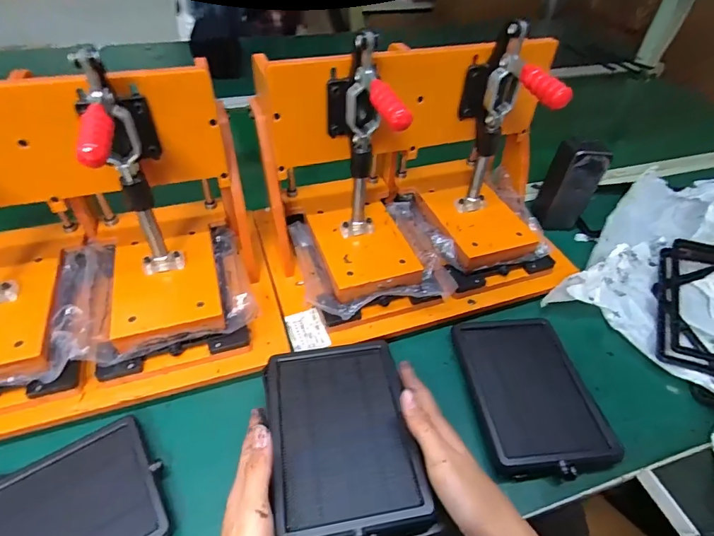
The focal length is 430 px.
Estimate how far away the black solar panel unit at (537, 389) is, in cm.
43.6
